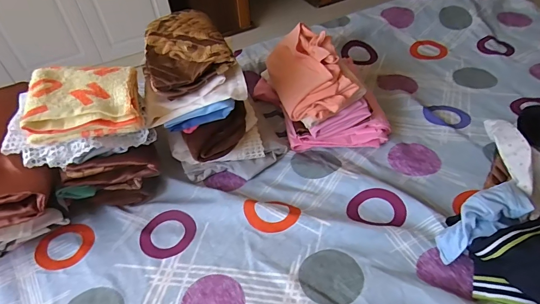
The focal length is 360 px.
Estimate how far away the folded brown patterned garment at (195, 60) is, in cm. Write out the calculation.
Endpoints: (144, 73), (216, 28)
Actual span ≈ 15.2 cm
Span in pixels = √((216 - 144)² + (73 - 28)²) = 85 px
Distance = focal length · actual span / span in pixels = 360 · 15.2 / 85 = 64.4 cm
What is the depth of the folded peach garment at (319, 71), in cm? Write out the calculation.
Endpoints: (284, 36), (335, 113)
Actual span ≈ 19.0 cm
Span in pixels = √((335 - 284)² + (113 - 36)²) = 92 px
Distance = focal length · actual span / span in pixels = 360 · 19.0 / 92 = 74.3 cm
